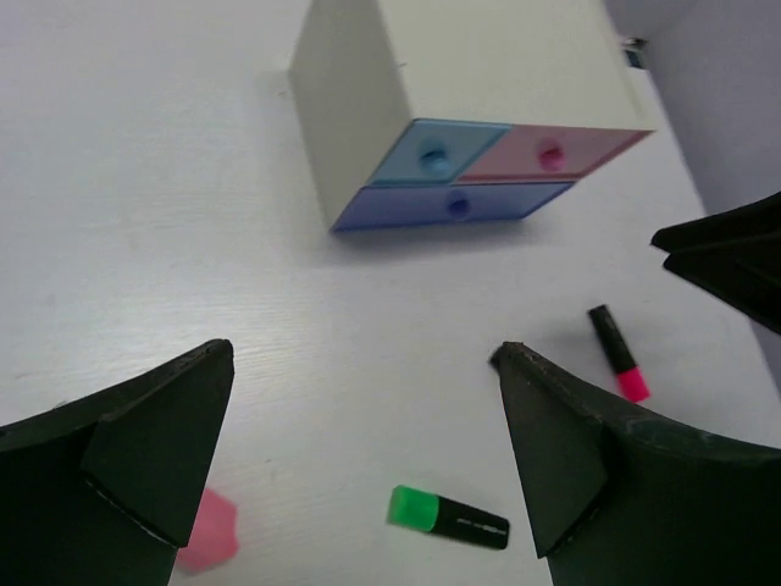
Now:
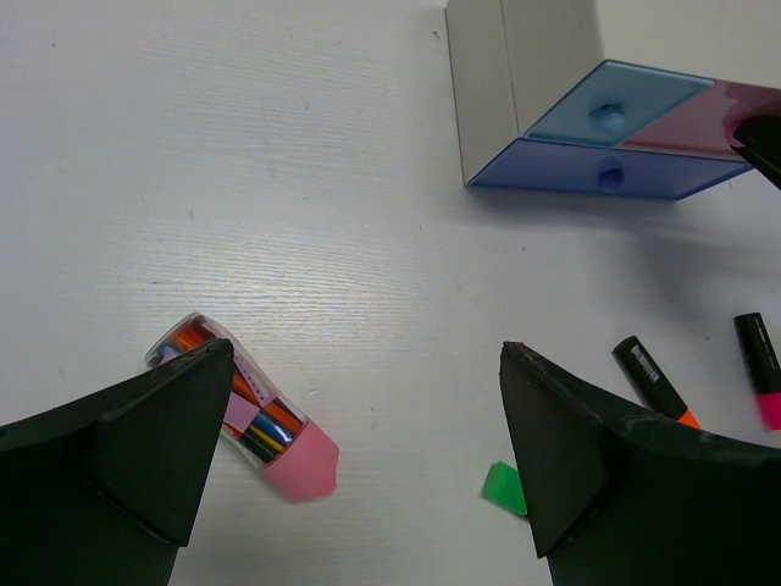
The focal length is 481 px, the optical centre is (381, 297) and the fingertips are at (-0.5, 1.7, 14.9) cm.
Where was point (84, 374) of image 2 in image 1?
out of view
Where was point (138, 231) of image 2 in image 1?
out of view
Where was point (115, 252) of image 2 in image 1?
out of view
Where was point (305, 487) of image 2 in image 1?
[206, 554]
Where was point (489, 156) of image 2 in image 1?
[344, 204]
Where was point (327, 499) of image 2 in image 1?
[232, 561]
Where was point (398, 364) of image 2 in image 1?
[289, 411]
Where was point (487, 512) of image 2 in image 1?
[396, 536]
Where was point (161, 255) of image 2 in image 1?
[23, 347]
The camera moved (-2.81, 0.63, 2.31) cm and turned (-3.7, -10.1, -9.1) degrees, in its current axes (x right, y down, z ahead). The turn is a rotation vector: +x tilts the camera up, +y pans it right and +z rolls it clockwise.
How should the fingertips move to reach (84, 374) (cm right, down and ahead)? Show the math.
Match in image 1: out of view, so can't triangulate
Depth ≈ 28.7 cm
Right of the camera ≈ -17.9 cm
Down from the camera ≈ 4.6 cm
From the fingertips = (right, down, depth) - fingertips = (-17.9, 4.6, 28.7) - (-0.5, 1.7, 14.9) = (-17.4, 2.9, 13.8) cm
Between the fingers? no
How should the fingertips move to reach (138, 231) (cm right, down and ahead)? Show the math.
Match in image 1: out of view, so can't triangulate
Depth ≈ 31.1 cm
Right of the camera ≈ -15.9 cm
Down from the camera ≈ -4.3 cm
From the fingertips = (right, down, depth) - fingertips = (-15.9, -4.3, 31.1) - (-0.5, 1.7, 14.9) = (-15.4, -6.0, 16.2) cm
Between the fingers? no
